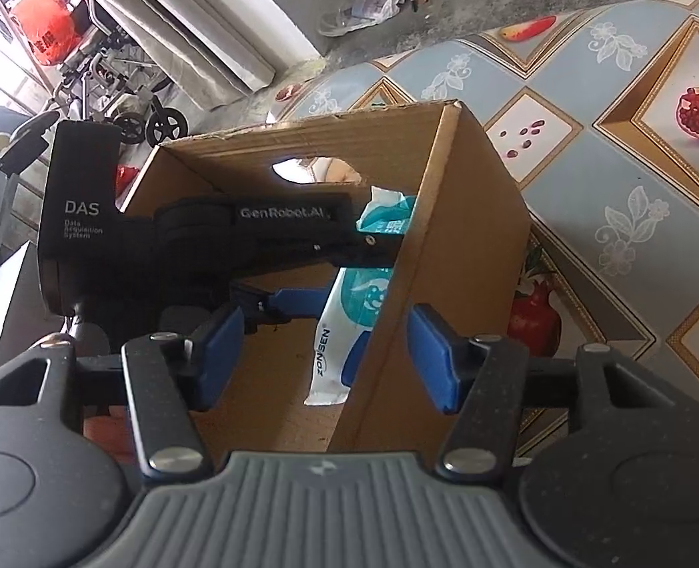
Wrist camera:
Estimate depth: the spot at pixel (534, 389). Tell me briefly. 9.2cm.
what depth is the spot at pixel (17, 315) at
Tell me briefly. The camera is 110.7cm from the spot at pixel (17, 315).
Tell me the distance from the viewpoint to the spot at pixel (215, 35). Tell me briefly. Maybe 140.9cm.
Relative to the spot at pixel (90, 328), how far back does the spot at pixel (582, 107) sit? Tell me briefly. The spot at pixel (582, 107) is 11.9cm farther back.
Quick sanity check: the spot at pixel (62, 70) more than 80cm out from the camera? yep
